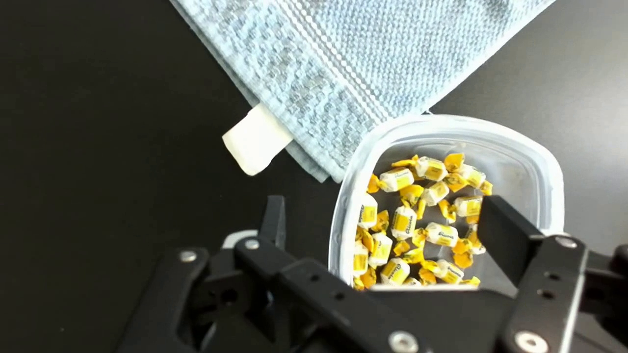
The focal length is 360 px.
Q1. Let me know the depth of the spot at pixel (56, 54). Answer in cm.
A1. ~22.2 centimeters.

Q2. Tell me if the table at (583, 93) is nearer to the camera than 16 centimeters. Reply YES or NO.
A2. NO.

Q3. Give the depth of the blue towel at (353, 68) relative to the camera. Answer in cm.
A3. ~26.6 centimeters.

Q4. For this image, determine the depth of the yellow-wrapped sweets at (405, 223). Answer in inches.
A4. ~10.9 inches.

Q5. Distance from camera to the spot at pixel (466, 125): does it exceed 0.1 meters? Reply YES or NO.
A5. YES.

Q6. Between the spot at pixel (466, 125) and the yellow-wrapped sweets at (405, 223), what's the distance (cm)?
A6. ~8.5 centimeters.

